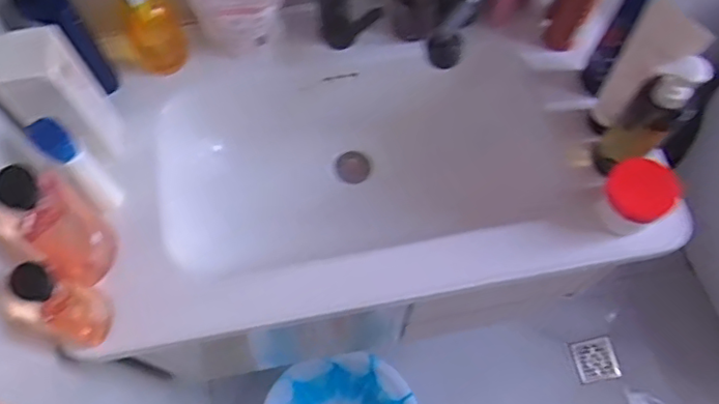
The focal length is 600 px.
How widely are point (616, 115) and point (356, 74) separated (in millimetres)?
363

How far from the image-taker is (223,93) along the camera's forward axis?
2.900 feet

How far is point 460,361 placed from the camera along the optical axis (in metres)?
1.495

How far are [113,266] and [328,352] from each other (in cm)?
71.4

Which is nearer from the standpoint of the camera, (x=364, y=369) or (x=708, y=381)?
(x=364, y=369)

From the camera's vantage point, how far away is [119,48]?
2.718ft

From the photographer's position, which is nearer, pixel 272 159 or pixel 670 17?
pixel 670 17

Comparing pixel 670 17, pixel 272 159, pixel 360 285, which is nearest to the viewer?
pixel 670 17

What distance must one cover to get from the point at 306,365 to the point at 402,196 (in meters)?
0.610

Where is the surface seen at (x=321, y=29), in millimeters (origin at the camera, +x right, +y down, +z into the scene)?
(-54, -245, 848)

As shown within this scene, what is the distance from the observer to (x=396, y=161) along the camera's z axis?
92.1cm

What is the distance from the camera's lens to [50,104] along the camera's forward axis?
2.164 feet

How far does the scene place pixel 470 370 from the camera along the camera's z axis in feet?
4.851

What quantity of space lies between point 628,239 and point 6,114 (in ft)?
2.468

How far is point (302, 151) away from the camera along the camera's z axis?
3.036 ft

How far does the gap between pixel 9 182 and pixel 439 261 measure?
50.0 cm

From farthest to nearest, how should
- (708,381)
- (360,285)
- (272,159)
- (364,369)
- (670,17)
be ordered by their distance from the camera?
1. (708,381)
2. (364,369)
3. (272,159)
4. (360,285)
5. (670,17)

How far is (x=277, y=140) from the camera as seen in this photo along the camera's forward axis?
91.5cm

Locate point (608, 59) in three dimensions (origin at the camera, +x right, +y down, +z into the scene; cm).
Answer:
(32.4, -18.5, 77.5)

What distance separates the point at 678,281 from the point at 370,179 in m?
1.005

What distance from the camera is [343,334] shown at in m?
1.338

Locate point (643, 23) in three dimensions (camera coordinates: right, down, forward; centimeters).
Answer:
(32.7, -20.6, 68.7)

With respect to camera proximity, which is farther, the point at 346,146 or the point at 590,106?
the point at 346,146
